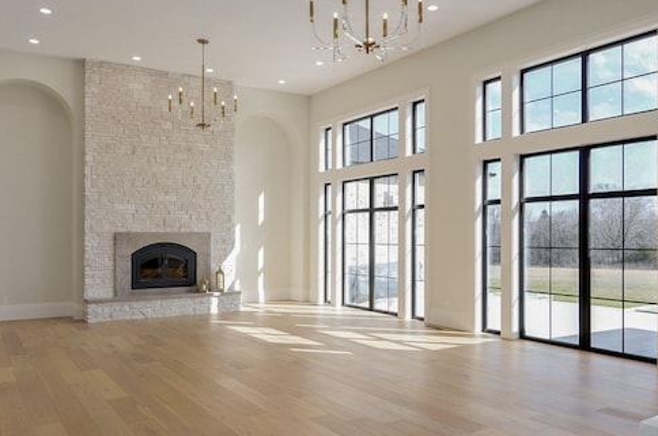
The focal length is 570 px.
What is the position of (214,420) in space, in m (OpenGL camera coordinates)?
(-0.82, -1.45, -4.09)

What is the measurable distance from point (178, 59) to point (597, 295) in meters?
6.88

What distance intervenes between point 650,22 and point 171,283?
7.86 m

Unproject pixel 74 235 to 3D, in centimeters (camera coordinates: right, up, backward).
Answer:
(-409, -29, -927)

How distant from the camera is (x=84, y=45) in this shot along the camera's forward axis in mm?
8376

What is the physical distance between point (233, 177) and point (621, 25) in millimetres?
6660

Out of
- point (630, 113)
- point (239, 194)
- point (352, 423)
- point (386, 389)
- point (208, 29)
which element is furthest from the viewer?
point (239, 194)

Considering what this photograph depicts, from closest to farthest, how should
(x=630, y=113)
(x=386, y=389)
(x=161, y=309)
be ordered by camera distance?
(x=386, y=389), (x=630, y=113), (x=161, y=309)

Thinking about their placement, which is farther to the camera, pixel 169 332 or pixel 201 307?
pixel 201 307

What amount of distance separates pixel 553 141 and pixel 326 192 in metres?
5.15

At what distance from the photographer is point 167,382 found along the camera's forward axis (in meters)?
5.15

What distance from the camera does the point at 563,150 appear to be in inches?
262

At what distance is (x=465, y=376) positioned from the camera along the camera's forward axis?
5258 millimetres

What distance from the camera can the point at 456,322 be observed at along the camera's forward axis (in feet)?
25.7

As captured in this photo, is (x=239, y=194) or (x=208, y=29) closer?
(x=208, y=29)

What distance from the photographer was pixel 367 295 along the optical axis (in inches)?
391

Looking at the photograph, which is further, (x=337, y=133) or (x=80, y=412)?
(x=337, y=133)

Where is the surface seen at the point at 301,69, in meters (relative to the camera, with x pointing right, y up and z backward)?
(-0.46, 2.47, -9.58)

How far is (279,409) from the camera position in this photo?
14.2 ft

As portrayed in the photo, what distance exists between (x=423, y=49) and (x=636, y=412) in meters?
5.89

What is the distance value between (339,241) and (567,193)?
4.78 metres

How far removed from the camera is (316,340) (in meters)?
7.11

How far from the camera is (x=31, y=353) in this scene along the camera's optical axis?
641cm
